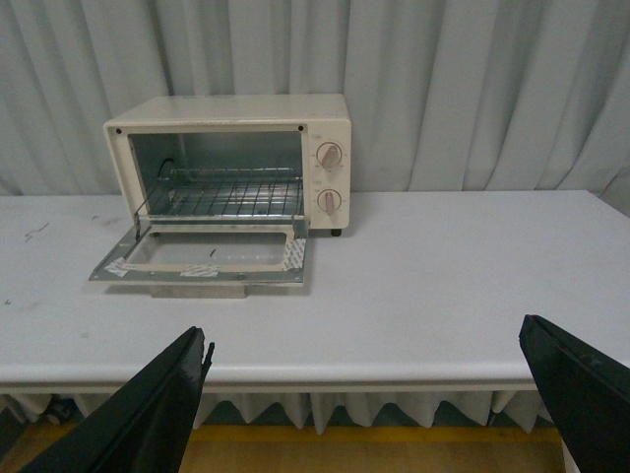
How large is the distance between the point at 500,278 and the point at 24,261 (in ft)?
2.408

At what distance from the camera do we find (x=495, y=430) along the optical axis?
1061 millimetres

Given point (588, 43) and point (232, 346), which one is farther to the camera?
point (588, 43)

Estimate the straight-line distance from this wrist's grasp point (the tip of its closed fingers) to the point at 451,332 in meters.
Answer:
0.417

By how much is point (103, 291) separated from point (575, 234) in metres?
0.781

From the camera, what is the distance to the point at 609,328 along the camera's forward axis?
481mm

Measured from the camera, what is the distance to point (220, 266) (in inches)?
21.27

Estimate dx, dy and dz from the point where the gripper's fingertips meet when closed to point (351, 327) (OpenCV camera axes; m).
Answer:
(0.037, 0.084, 0.382)

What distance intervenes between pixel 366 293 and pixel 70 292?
415 mm

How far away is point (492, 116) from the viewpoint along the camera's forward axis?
2.407 feet

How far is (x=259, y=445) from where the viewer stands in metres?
1.028

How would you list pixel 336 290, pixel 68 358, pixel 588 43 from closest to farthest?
pixel 68 358
pixel 336 290
pixel 588 43

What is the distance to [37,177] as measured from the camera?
806mm

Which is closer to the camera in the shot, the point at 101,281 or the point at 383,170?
the point at 101,281

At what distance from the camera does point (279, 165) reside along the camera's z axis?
74.9 cm

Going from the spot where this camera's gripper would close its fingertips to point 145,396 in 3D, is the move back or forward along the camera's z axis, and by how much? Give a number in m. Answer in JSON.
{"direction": "back", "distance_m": 0.026}

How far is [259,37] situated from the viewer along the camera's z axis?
65.2cm

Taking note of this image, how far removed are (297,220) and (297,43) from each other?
297 millimetres

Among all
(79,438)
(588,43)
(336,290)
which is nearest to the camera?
(79,438)

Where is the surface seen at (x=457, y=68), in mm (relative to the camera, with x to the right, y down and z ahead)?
(243, -297, 669)

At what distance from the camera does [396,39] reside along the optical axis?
0.654 meters

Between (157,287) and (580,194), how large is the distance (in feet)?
2.795

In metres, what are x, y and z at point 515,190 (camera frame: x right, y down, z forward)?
(0.420, -0.106, 0.820)

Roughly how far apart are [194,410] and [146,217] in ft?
1.908

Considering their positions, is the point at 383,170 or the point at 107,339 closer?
the point at 107,339

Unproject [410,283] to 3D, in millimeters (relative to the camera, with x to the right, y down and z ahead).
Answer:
(137, 61, 565)

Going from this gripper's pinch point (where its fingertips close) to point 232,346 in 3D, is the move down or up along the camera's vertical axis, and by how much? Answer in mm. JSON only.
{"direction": "down", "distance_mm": 101}
